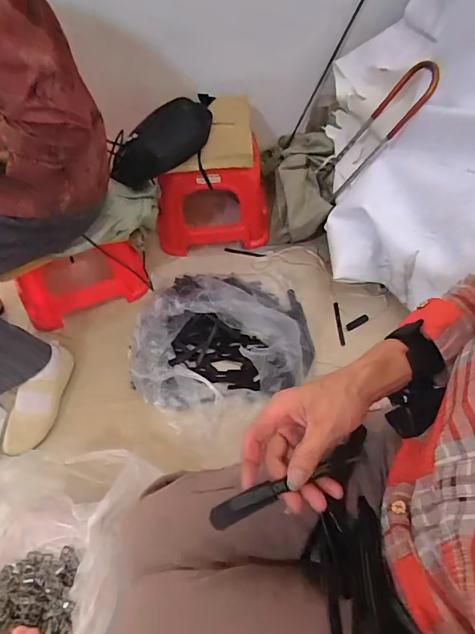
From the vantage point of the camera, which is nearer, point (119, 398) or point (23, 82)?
point (23, 82)

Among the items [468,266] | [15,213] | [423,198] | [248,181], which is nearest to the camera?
[15,213]

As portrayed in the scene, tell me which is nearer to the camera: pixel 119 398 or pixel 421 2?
pixel 119 398

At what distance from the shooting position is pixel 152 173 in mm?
1153

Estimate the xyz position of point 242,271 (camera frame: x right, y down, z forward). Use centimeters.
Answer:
(1.6, -13.0, 122.3)

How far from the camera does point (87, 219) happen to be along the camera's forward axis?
855mm

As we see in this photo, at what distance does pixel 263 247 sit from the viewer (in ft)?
4.18

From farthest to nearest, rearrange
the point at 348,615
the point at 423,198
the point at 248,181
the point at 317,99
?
the point at 317,99 > the point at 248,181 > the point at 423,198 > the point at 348,615

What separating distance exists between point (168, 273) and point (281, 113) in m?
0.87

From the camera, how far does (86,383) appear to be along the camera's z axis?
102.5cm

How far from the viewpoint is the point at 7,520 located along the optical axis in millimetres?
620

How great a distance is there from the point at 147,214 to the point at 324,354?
1.749 ft

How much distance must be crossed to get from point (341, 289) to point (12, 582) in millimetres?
929

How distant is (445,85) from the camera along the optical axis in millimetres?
989

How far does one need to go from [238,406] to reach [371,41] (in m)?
1.10

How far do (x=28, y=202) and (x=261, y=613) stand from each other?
665 mm

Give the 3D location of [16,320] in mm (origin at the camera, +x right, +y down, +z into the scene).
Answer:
(-601, 9, 1167)

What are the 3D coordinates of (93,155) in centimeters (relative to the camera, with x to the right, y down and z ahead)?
(-26.8, -30.0, 79.6)

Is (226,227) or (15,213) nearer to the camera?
(15,213)

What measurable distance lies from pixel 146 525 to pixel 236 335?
2.211ft

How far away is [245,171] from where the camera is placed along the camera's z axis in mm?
1108

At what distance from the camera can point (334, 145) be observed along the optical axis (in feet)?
4.42

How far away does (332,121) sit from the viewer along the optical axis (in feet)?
4.26
